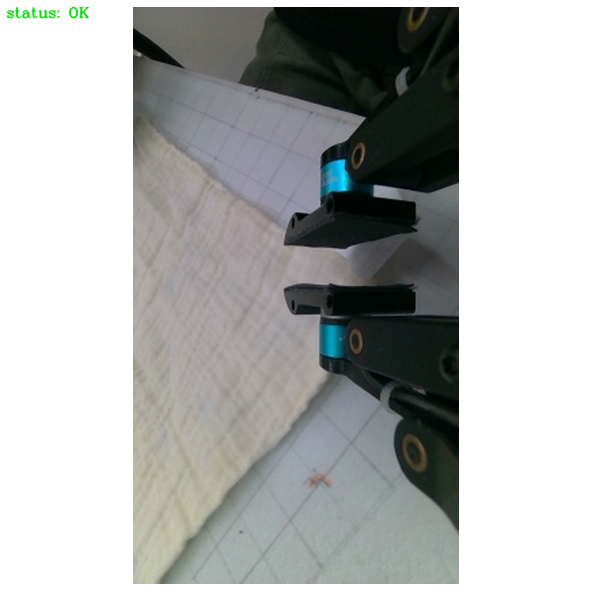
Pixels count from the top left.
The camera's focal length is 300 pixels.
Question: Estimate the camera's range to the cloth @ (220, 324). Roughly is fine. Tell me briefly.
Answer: Maybe 17 cm.

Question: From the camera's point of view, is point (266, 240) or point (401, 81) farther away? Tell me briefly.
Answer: I think point (266, 240).

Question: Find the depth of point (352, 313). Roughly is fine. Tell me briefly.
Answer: Roughly 7 cm.

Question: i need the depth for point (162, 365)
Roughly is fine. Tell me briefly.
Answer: That's 20 cm.

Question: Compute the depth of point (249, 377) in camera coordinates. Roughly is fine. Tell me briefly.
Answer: It's 16 cm away.

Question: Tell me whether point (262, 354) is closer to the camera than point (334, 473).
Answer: No

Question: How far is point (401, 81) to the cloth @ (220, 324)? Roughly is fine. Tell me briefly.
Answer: About 15 cm apart.

